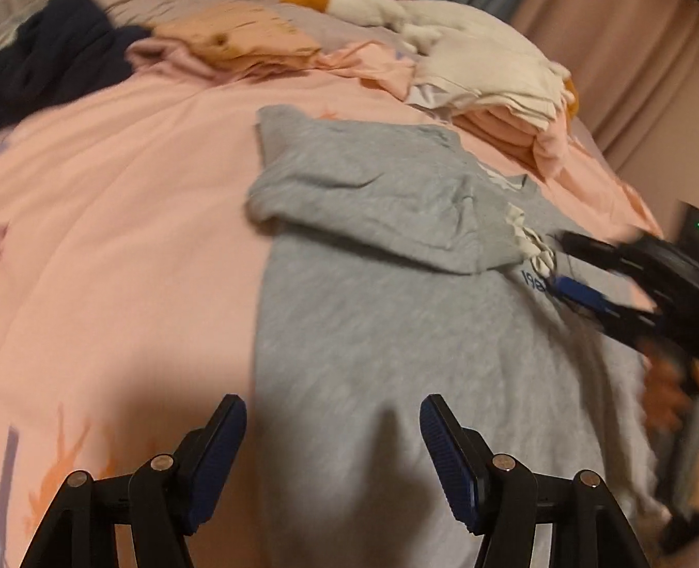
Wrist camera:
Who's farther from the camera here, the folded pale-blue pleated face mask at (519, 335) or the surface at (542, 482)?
not in this picture
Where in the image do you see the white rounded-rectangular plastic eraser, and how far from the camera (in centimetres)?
not found
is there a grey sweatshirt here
yes
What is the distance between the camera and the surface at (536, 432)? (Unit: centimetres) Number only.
16
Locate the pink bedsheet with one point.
(106, 221)
